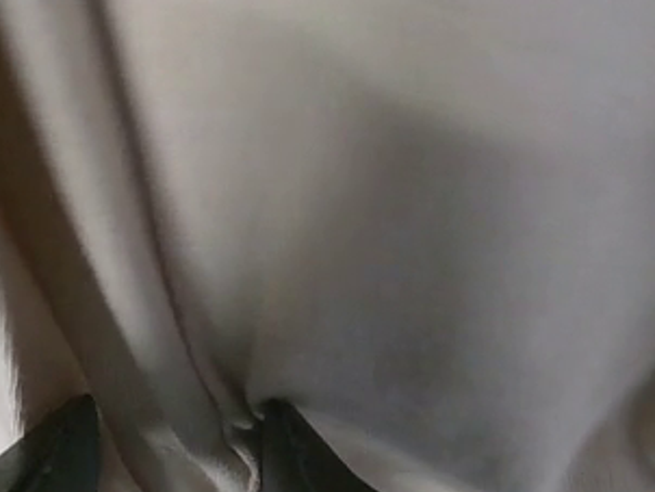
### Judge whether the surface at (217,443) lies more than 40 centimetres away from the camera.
No.

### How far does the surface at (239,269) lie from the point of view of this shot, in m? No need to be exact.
The surface at (239,269) sits about 0.13 metres away.

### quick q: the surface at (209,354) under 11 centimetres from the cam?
No.

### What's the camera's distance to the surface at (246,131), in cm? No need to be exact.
11 centimetres from the camera.

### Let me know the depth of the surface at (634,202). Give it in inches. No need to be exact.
Maybe 4 inches.

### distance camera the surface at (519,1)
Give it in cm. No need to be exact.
Roughly 9 centimetres.

